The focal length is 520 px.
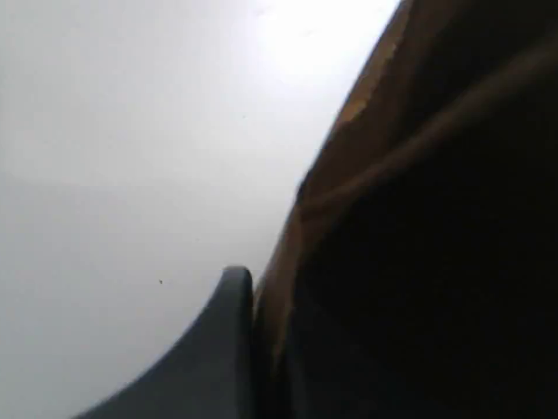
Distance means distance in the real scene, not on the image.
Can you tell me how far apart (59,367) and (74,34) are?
22.4 cm

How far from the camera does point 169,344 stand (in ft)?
1.048

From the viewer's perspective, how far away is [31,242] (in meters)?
0.314

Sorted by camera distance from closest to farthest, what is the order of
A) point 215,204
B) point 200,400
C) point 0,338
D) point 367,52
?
point 200,400
point 0,338
point 215,204
point 367,52

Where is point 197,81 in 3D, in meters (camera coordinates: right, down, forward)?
(-0.060, -0.094, 0.378)

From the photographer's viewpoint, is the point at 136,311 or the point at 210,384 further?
the point at 136,311

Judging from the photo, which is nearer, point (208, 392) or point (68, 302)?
point (208, 392)

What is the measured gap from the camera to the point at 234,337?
0.283ft

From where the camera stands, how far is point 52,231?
1.048 ft

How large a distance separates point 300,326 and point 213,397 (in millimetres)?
26

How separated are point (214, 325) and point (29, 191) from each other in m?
0.275

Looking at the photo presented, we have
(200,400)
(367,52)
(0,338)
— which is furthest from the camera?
(367,52)

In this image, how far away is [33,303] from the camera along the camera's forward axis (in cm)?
30.5

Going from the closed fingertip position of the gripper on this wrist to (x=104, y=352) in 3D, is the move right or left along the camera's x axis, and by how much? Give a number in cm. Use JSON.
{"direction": "left", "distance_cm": 9.7}

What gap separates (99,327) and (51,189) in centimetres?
9.2

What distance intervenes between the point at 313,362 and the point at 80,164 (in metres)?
0.295

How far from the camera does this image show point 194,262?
33.8 cm

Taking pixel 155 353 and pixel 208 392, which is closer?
pixel 208 392

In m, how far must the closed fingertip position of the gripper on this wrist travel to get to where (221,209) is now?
0.234

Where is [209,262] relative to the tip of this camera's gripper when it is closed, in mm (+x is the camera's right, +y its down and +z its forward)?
(-40, 12, 218)

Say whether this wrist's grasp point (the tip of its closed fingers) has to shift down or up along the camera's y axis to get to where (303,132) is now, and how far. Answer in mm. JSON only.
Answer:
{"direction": "up", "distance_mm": 80}

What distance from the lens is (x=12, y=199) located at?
1.043 feet

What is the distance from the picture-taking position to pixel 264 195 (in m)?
0.365

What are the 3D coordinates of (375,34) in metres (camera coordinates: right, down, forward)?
(0.080, -0.146, 0.437)

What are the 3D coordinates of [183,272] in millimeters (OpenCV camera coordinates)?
(-61, 40, 334)

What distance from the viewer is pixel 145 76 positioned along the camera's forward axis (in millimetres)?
368

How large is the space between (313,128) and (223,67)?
3.24 inches
